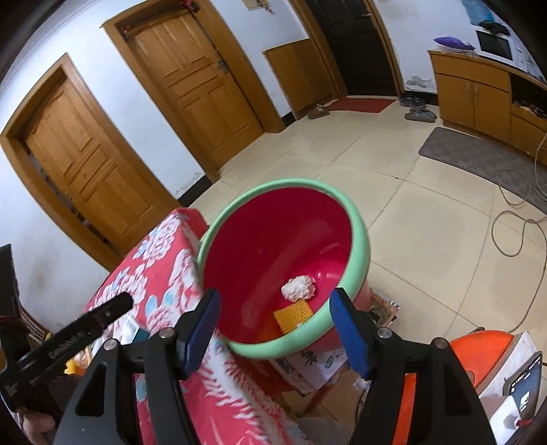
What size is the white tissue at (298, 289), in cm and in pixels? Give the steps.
Real size ≈ 7.0 cm
Edges: (282, 295), (313, 284)
Apparent size = √((313 - 282)² + (295 - 284)²) = 33 px
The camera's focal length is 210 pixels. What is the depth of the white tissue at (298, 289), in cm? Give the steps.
Distance from the camera = focal length · real size / apparent size = 210 · 7.0 / 33 = 44.5 cm
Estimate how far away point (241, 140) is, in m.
2.109
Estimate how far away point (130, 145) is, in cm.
128.6
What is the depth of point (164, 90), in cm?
137.0
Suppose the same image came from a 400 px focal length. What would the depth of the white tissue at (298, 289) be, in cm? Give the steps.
Distance from the camera = focal length · real size / apparent size = 400 · 7.0 / 33 = 84.8 cm
